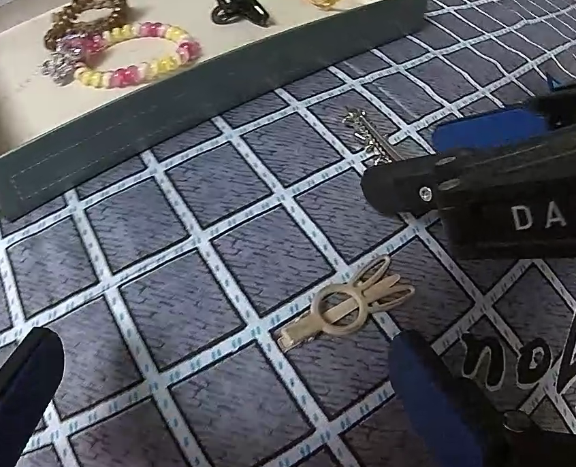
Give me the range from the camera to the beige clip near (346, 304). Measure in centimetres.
approx. 14.7 centimetres
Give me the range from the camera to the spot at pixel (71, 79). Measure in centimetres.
approx. 20.7 centimetres
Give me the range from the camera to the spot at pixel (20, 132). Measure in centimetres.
approx. 18.2 centimetres
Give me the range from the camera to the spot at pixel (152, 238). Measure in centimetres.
approx. 15.7 centimetres
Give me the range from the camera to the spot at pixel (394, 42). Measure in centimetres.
approx. 25.5 centimetres
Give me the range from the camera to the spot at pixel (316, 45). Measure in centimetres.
approx. 20.8 centimetres
